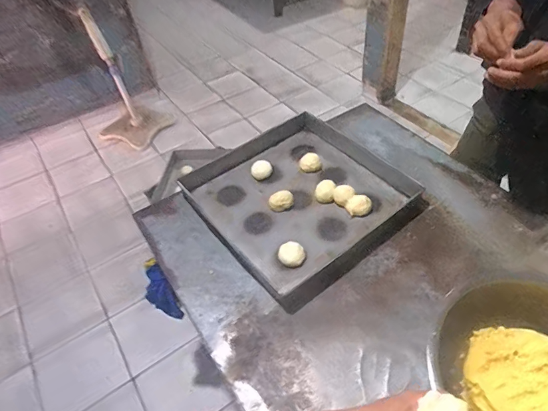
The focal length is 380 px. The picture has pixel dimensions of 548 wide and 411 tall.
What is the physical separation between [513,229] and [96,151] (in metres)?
2.356

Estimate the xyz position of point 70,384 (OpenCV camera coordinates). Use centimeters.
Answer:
(-76.6, 67.7, 151.4)

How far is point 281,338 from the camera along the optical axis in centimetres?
76.9

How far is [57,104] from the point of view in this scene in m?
2.267

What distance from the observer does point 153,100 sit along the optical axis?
2.646 metres

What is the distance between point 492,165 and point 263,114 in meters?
1.956

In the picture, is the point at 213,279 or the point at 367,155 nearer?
the point at 213,279

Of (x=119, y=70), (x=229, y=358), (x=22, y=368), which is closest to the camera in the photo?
(x=229, y=358)

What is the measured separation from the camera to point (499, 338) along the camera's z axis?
2.063 ft

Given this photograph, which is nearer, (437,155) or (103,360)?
(437,155)

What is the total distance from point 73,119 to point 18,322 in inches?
49.20

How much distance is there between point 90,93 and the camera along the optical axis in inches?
88.59

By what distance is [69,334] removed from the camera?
164.6cm

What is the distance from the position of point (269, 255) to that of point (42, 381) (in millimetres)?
1200

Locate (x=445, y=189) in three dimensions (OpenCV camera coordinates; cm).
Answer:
(44.8, -4.1, 97.2)

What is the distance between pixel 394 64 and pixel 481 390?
217.5cm

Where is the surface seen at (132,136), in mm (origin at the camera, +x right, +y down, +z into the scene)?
(-936, -456, 2621)

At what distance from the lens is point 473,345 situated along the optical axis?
633 mm

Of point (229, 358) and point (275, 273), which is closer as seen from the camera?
point (229, 358)

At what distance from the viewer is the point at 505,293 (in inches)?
25.20

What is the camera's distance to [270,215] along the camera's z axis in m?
0.962

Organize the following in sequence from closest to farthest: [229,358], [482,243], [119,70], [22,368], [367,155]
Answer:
[229,358] → [482,243] → [367,155] → [22,368] → [119,70]

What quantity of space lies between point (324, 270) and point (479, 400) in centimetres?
35.4
